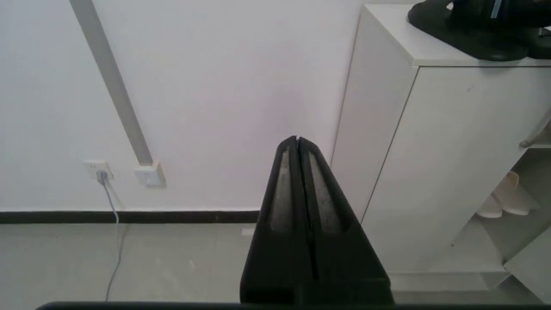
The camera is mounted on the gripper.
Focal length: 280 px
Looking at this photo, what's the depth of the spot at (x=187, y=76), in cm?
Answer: 65.5 cm
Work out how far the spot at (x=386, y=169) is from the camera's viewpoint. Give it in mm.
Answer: 490 mm
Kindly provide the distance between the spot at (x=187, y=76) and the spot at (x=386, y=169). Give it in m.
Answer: 0.480 m
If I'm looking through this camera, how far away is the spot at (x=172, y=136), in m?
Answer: 0.765 m
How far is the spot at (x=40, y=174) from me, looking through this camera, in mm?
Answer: 840 mm
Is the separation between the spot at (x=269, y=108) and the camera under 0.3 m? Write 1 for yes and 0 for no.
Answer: 0
